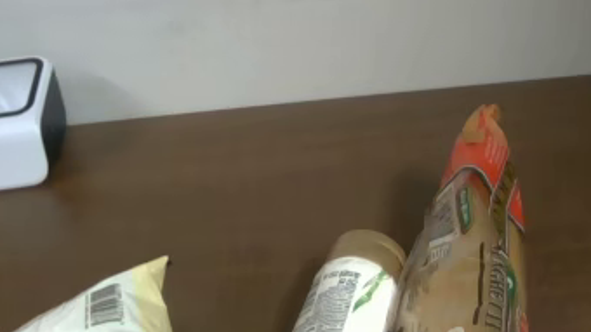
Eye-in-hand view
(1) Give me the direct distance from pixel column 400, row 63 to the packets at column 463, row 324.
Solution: 0.404 m.
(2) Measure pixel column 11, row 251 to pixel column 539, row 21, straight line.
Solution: 0.543 m.
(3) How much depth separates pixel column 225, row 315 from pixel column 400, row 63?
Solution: 0.255 m.
